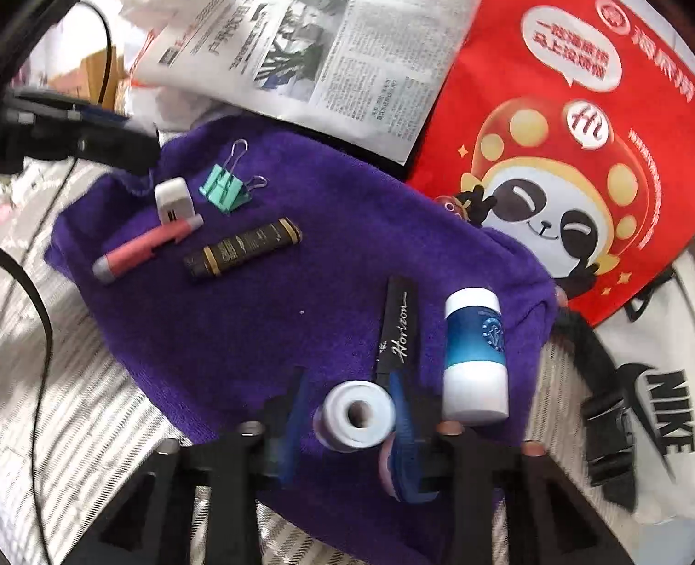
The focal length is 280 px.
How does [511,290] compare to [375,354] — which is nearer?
[375,354]

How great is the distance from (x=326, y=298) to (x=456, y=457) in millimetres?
121

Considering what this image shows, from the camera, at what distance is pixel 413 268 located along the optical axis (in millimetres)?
195

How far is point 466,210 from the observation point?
0.203 meters

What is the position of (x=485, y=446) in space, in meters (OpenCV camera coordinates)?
(0.040, 0.046, 0.063)

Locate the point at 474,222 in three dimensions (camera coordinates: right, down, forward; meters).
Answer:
(0.100, -0.049, 0.204)

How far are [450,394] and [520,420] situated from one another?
42 mm

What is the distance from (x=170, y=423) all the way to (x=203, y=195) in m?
0.171

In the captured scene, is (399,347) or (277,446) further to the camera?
(399,347)

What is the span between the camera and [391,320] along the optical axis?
0.511 feet

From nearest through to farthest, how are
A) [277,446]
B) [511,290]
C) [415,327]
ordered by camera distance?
1. [277,446]
2. [415,327]
3. [511,290]

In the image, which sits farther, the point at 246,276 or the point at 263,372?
the point at 246,276

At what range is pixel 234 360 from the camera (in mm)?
133

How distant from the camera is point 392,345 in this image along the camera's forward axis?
0.145 meters

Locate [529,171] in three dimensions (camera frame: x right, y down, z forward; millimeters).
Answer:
(126, -81, 158)

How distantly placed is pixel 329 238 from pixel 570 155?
7.25 inches

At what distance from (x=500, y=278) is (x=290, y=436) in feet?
0.589

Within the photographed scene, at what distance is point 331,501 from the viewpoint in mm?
100

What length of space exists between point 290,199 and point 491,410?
199 mm

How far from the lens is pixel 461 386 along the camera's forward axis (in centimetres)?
12.1

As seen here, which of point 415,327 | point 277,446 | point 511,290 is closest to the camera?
point 277,446

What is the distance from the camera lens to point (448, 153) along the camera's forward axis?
18.7cm

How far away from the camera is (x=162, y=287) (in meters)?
0.148
